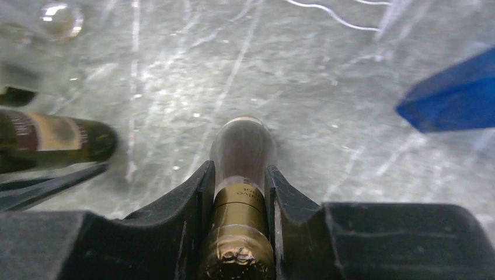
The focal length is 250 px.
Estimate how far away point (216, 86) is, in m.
0.42
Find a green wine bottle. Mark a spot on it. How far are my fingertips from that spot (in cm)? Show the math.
Where the fingertips would meet: at (242, 170), depth ≈ 14.9 cm
Green wine bottle: at (46, 141), depth ≈ 30.2 cm
Ahead = object depth - fingertip depth = 30.2 - 14.9 = 15.3 cm
Right of the fingertips ≈ -24.2 cm
Down from the fingertips ≈ -1.5 cm
Distance = √(ahead² + right² + down²) = √(15.3² + (-24.2)² + (-1.5)²) = 28.7 cm
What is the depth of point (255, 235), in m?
0.10
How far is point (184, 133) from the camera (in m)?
0.42
